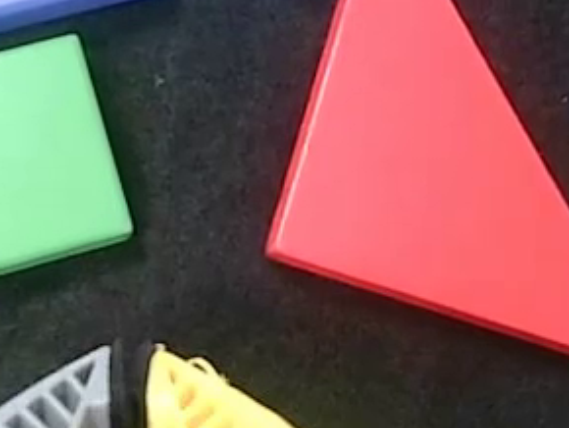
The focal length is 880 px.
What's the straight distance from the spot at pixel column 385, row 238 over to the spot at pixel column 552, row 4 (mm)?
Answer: I get 61 mm.
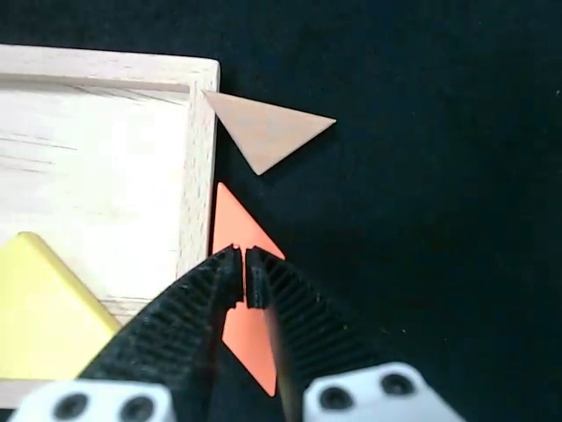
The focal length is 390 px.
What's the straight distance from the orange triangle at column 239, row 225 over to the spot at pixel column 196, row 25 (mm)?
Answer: I get 78 mm.
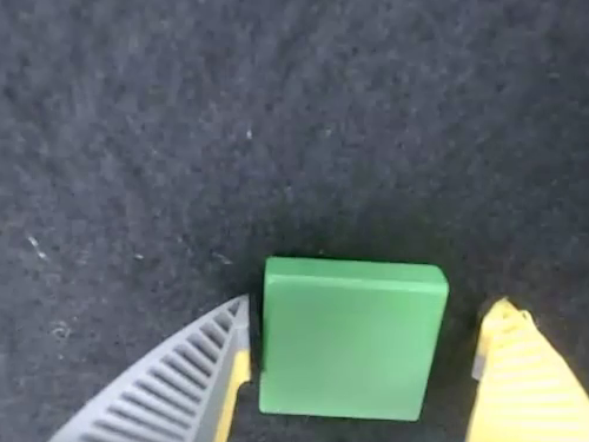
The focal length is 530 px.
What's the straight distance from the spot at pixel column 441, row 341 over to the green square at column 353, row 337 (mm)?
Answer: I get 25 mm.
